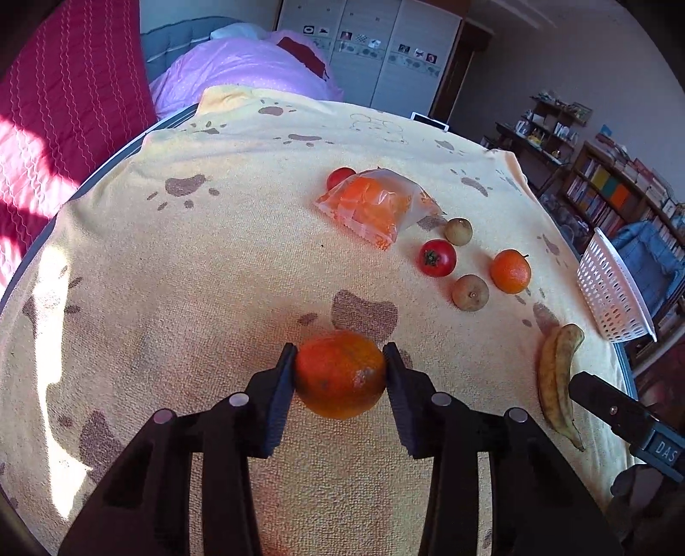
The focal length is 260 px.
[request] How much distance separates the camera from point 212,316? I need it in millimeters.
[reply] 135
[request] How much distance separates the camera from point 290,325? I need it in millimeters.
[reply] 144
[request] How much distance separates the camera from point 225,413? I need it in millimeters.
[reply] 68
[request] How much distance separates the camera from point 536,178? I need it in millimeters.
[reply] 2174
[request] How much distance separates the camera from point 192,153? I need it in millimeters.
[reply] 236
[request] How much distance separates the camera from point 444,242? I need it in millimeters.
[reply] 185
